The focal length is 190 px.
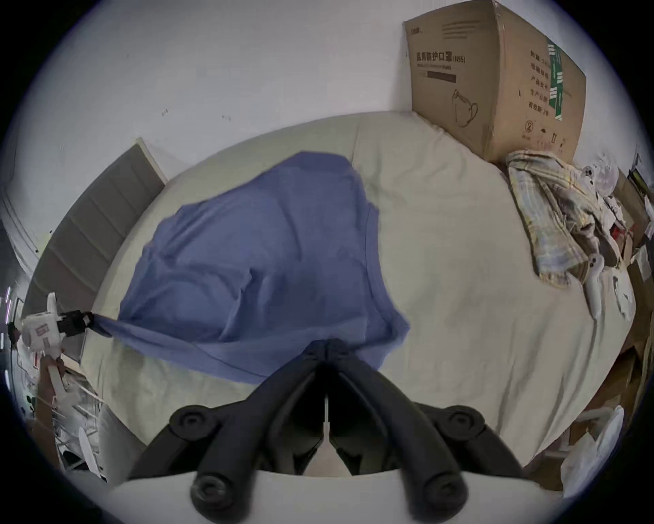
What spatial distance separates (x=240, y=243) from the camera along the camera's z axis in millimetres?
290

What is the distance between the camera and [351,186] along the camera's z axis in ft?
1.14

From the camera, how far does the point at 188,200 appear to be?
1.753 feet

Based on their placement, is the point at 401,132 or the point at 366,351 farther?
the point at 401,132

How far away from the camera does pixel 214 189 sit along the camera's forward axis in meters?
0.52

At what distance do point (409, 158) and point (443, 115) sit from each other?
0.38 meters

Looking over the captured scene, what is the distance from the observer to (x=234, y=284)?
24.0 cm

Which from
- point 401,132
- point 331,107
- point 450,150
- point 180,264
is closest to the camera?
point 180,264

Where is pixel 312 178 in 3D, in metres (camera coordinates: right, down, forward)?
(-0.031, -0.173, 0.379)

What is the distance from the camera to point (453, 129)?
1.541ft

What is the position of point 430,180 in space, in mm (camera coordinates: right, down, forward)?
(212, -168, 338)

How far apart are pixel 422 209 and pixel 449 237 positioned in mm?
69

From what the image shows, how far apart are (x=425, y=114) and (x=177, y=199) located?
108.8cm

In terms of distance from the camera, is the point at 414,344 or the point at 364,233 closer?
the point at 414,344

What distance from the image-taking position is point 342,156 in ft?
1.38

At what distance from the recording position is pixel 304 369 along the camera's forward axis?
0.08 meters

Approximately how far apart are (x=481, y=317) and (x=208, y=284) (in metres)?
0.37

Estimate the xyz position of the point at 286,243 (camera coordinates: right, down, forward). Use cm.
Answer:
(-5.7, -2.6, 26.9)

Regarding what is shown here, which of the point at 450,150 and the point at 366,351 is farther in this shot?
the point at 450,150

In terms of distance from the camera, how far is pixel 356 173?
1.237 feet

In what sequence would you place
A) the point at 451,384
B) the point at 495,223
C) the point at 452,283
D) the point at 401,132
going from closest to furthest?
the point at 451,384
the point at 452,283
the point at 495,223
the point at 401,132

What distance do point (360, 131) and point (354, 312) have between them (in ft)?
2.00

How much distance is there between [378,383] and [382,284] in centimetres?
17.4
